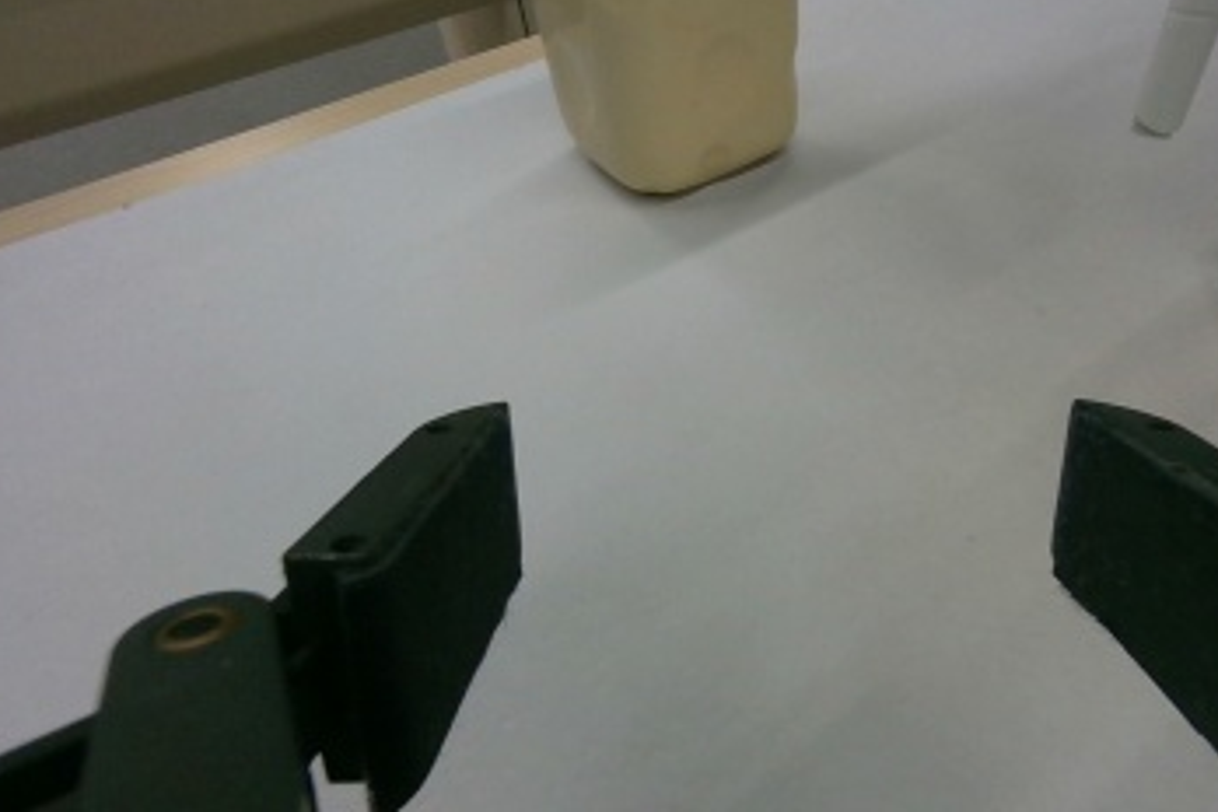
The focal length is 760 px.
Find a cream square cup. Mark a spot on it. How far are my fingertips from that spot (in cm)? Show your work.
Where the fingertips would meet: pixel (789, 442), depth ≈ 11.4 cm
Cream square cup: pixel (684, 68), depth ≈ 26.7 cm
Forward = object depth - fingertip depth = 26.7 - 11.4 = 15.3 cm
Right of the fingertips ≈ -2.4 cm
Down from the fingertips ≈ -12.2 cm
Distance = √(forward² + right² + down²) = √(15.3² + (-2.4)² + (-12.2)²) = 19.7 cm
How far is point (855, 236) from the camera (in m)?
0.282
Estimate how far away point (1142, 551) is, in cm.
8.4
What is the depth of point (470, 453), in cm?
8.5
